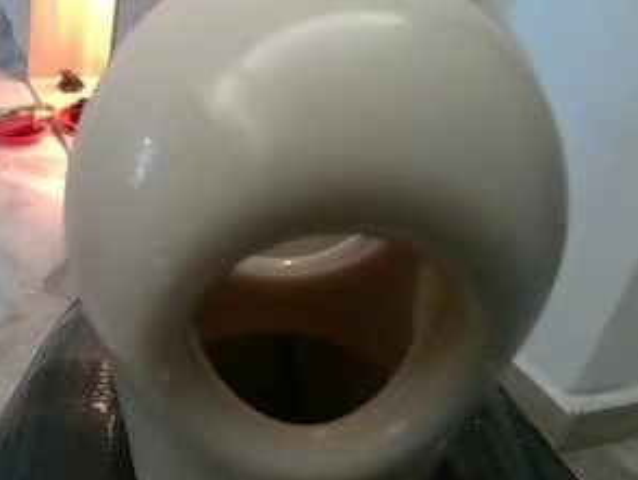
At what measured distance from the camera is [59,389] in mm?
68

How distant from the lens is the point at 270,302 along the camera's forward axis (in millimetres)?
65

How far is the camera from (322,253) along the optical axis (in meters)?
0.064

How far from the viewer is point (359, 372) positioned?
67 millimetres

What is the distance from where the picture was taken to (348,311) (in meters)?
0.065

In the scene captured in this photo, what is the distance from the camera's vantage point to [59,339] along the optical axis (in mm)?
77
